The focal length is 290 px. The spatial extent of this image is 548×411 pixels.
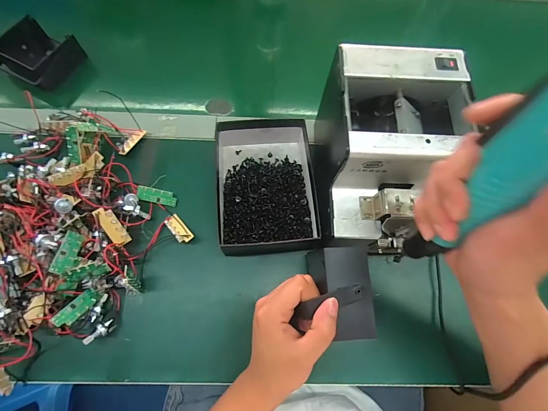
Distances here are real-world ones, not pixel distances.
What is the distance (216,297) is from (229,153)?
7.44 inches

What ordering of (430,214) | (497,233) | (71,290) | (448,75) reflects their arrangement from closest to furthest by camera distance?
(497,233)
(430,214)
(448,75)
(71,290)

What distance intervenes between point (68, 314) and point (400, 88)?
0.399m

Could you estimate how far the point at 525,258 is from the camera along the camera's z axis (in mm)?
152

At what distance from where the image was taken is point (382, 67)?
271 mm

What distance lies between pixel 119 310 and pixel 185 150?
8.42 inches

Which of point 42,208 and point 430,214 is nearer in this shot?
point 430,214

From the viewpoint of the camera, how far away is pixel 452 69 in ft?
0.899

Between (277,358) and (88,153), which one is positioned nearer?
(277,358)

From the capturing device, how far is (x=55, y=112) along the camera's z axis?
39.7 centimetres

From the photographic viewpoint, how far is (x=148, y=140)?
402 mm

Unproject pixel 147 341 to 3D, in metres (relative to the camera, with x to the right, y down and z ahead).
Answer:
(-0.140, 0.150, 0.319)

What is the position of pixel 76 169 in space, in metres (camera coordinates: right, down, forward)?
(-0.233, -0.042, 0.340)

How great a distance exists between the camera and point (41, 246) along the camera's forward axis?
0.283m

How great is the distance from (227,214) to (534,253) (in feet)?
0.920

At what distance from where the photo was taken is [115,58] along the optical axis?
0.687 meters

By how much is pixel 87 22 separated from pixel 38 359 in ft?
2.145

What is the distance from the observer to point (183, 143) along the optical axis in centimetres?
40.1

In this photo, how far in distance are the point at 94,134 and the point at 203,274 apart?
231 millimetres

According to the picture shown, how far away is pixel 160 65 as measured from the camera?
2.417 feet

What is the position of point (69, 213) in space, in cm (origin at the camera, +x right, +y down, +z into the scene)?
(-22.5, 0.9, 31.8)

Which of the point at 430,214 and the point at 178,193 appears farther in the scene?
the point at 178,193

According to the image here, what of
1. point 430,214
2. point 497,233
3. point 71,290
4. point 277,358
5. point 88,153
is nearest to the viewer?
point 497,233
